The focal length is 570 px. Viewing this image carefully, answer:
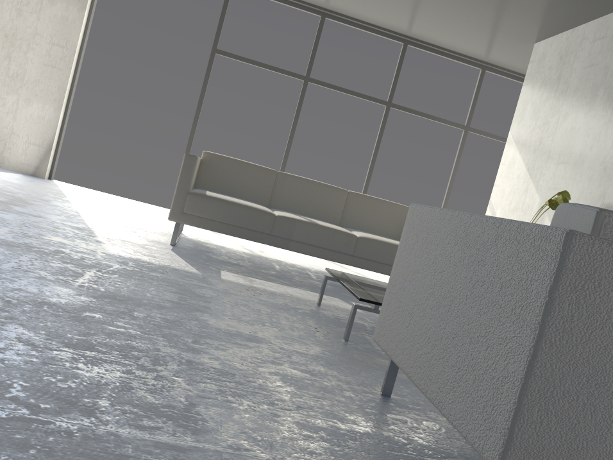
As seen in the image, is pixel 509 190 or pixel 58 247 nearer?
pixel 58 247

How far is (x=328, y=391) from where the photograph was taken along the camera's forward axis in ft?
5.42

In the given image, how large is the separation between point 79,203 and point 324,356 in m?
3.18

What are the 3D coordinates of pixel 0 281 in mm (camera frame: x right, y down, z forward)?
(-996, 169, 1849)

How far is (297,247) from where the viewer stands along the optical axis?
3.73m

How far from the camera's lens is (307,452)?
1.22 metres

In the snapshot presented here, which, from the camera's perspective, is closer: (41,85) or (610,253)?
(610,253)

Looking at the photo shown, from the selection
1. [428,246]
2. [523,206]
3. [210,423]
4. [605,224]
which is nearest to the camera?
[605,224]

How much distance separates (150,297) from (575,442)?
1.60 meters

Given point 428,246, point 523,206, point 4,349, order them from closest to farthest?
1. point 4,349
2. point 428,246
3. point 523,206

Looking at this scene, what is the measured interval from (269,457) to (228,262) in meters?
2.46

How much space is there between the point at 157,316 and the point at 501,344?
1.24 metres

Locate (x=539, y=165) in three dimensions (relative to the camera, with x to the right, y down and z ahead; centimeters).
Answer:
(198, -54, 482)

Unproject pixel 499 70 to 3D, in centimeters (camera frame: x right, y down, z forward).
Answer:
(220, -182, 646)

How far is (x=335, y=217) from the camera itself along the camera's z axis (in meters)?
4.36

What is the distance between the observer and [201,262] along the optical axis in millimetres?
3293

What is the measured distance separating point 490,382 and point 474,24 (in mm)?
5011

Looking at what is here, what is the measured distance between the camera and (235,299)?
2.53 meters

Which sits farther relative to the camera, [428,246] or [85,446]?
[428,246]

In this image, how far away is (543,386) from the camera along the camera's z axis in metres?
0.97

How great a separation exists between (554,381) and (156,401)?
0.82 m

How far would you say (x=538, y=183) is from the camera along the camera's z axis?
477 centimetres

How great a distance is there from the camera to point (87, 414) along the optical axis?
1131 millimetres
